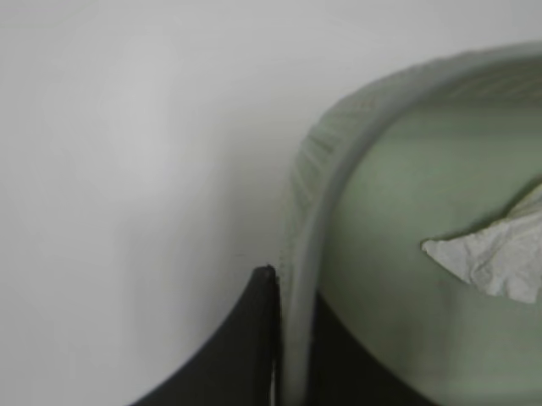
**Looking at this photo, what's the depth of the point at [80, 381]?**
Approximately 215 mm.

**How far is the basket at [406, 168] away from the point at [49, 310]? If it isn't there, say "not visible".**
Approximately 182 mm.

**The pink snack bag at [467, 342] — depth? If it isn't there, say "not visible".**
not visible

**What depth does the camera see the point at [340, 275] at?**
Approximately 177 mm.

